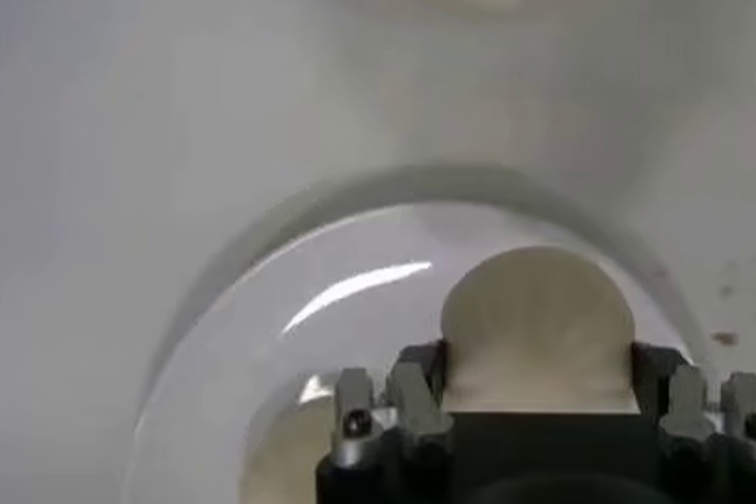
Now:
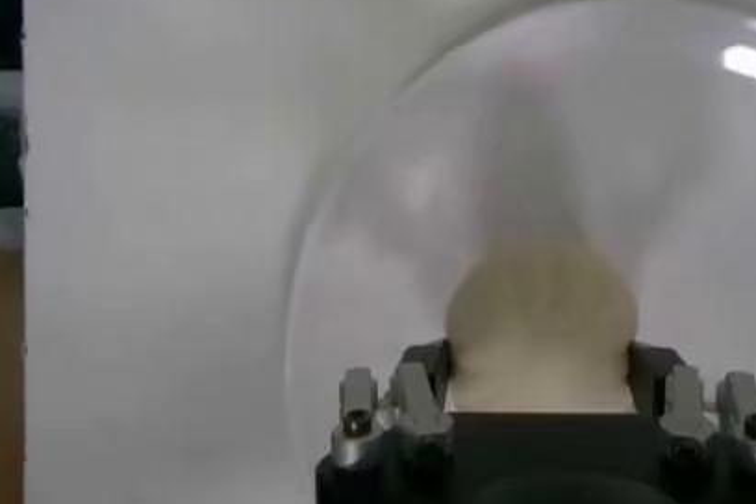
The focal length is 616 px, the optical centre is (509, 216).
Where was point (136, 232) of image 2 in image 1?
[9, 369]
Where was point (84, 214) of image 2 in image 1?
out of view
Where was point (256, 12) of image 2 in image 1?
[132, 184]
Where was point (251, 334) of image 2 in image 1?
[103, 461]
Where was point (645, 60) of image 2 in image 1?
[457, 248]
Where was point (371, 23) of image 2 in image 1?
[231, 198]
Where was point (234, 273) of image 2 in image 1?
[93, 407]
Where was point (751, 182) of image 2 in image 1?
hidden
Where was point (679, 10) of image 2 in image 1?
[485, 212]
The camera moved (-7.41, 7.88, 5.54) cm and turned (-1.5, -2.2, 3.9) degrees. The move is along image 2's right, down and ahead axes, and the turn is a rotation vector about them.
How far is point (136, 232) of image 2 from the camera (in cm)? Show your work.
Match in image 1: (9, 369)
Lens distortion: small
Corrected for the turn = (9, 369) rotated by (1.5, 2.2, -3.9) degrees = (61, 379)
Shift in y = 379 - 232 = 147 px
Pixels from centre = 379 - 216 = 163 px
Depth = (focal length * move down - pixels from centre * move ahead) / shift = (616 * 7.88 - 163 * 5.54) / 147 = (4854.08 - 903.02) / 147 = 3951.06 / 147 = 26.9 cm
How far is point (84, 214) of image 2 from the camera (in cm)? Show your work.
Match in image 1: out of view, so can't triangulate
Estimated depth ≈ 26.3 cm
